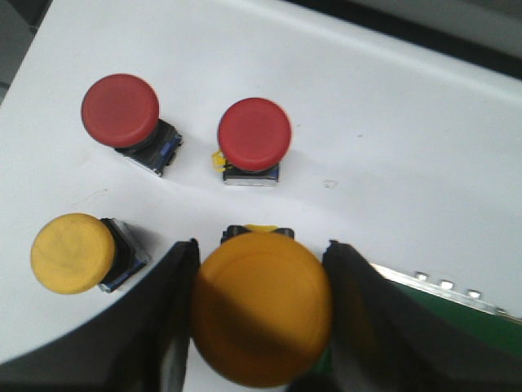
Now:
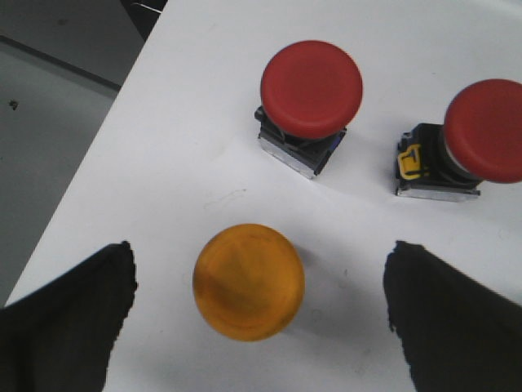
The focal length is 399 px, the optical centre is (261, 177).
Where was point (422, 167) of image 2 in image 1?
[227, 162]
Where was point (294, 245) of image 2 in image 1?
[148, 230]
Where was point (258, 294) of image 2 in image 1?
[76, 262]
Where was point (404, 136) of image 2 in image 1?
hidden
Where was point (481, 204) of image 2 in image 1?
[288, 187]
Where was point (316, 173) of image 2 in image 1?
[157, 172]
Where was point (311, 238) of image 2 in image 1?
[161, 224]
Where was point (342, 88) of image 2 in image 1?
[139, 109]
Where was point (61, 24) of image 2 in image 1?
out of view
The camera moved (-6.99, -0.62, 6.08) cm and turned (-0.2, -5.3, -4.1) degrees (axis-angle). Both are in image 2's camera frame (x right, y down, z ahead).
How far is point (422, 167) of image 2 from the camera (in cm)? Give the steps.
Match in image 1: (227, 162)
Lens distortion: small
Without the rotation = (227, 162) rotated by (0.2, 5.3, 4.1) degrees = (265, 160)
Disparity in x = 265 - 422 = -157 px
Pixels from centre = 265 - 261 = 4 px
Depth = (focal length × move right - pixels from centre × move ahead) / disparity = (399 × (-6.99) - 4 × 6.08) / (-157) = (-2789.01 - 24.32) / (-157) = -2813.33 / (-157) = 17.9 cm
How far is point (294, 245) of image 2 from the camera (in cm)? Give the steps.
Match in image 1: (148, 230)
Lens distortion: small
Without the rotation = (148, 230) rotated by (0.2, 5.3, 4.1) degrees = (184, 221)
Disparity in x = 184 - 294 = -110 px
Pixels from centre = 184 - 261 = -77 px
Depth = (focal length × move right - pixels from centre × move ahead) / disparity = (399 × (-6.99) - (-77) × 6.08) / (-110) = (-2789.01 - (-468.16)) / (-110) = -2320.85 / (-110) = 21.1 cm
